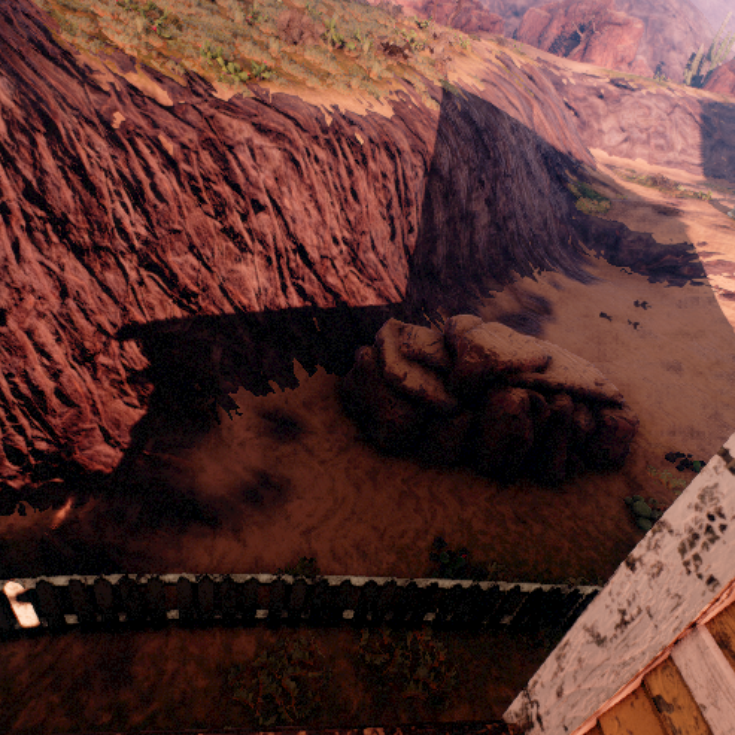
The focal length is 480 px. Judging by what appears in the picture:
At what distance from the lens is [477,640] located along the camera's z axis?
19.5ft

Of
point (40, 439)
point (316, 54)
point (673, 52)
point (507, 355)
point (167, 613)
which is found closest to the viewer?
point (167, 613)

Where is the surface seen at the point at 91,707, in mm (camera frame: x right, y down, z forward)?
(-2729, 3359, 4674)

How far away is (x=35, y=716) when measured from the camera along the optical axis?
4.55 metres

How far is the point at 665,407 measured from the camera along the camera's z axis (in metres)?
11.5

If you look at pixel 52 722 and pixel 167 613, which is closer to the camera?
pixel 52 722

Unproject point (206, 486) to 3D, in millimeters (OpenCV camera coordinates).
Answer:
(-2412, 1783, 7106)

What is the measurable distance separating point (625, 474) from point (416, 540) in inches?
186

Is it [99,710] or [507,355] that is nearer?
[99,710]

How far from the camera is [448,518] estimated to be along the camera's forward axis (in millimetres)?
7481

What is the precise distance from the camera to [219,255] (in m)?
8.77

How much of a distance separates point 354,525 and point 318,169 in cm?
721

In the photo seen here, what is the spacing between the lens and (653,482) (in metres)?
9.07

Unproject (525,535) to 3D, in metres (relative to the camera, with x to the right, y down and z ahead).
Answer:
(2.47, 2.64, 7.46)

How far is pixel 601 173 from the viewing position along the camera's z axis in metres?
25.4

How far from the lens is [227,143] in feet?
29.5

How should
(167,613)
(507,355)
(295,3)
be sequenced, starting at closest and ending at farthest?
(167,613) → (507,355) → (295,3)

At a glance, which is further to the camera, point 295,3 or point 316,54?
point 295,3

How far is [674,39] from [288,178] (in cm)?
7425

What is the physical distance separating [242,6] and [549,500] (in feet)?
49.8

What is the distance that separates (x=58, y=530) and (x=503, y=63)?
84.4 feet

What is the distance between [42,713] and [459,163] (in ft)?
47.5

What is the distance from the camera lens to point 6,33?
7.15 m
